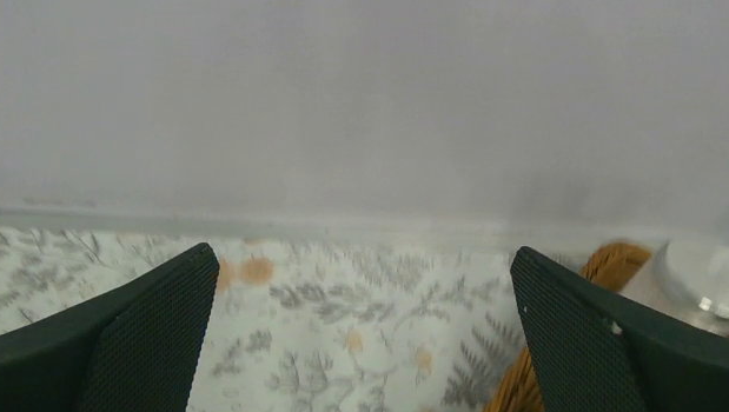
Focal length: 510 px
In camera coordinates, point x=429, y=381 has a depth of 39.8 centimeters.
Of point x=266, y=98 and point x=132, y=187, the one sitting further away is point x=132, y=187.
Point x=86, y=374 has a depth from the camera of 8.2 centimeters.
